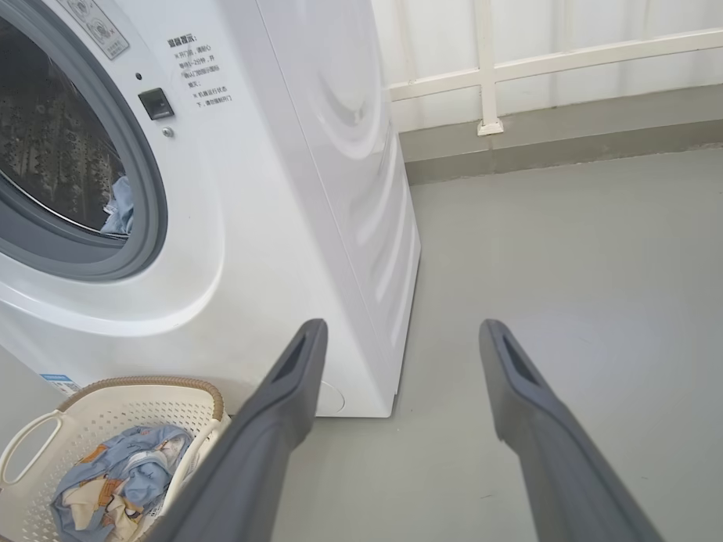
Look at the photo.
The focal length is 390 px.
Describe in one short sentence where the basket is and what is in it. The basket is on the floor in front of the white machine, with blue, tan and orange fabric in it.
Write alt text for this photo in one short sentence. Two grey gripper fingers reach over a grey floor beside a white front-loading washing machine and a laundry basket.
How far off is the darker grey kerb at 634,129 from whoever took this picture (cm)? 83.3
camera to the spot at 300,114 longer than camera to the spot at 608,405? Yes or no? no
The white railing at 486,58 closer than the spot at 311,532? Yes or no? no
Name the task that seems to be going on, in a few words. Moving laundry with a washing machine
Work out how far the darker grey kerb at 634,129 is from the spot at 156,306. (in cm) 101.6
